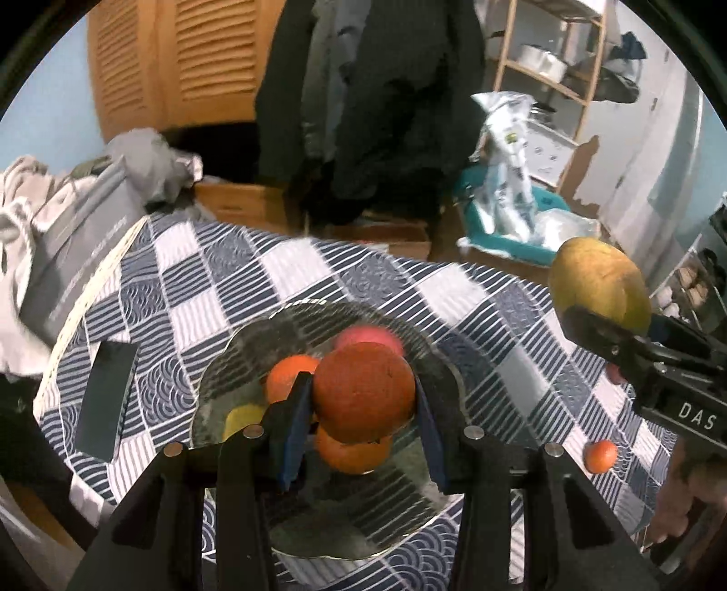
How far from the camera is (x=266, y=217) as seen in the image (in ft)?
2.569

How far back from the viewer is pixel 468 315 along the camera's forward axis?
1.069 ft

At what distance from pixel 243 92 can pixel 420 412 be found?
73.6cm

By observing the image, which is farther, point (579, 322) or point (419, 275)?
point (419, 275)

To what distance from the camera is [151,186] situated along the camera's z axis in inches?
19.97

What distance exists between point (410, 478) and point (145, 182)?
31.36 inches

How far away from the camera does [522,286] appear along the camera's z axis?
36.3cm

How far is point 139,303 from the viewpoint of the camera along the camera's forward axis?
0.979 ft

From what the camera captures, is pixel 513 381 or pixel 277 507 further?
pixel 513 381

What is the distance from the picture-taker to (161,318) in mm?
298

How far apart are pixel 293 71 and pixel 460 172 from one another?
432mm

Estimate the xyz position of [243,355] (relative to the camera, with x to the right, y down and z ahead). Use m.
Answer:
(-0.131, 0.054, 0.287)

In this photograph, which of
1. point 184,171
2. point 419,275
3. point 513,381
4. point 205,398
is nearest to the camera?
point 205,398

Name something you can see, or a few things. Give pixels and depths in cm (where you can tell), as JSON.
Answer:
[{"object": "checked tablecloth", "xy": [290, 273], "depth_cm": 34.4}, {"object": "glass bowl", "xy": [379, 509]}]

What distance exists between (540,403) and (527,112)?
24.50 inches

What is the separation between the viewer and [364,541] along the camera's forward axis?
0.599ft

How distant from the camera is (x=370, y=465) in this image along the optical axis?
0.204 meters

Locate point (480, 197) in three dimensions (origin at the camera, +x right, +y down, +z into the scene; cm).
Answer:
(27.6, -25.2, 57.2)
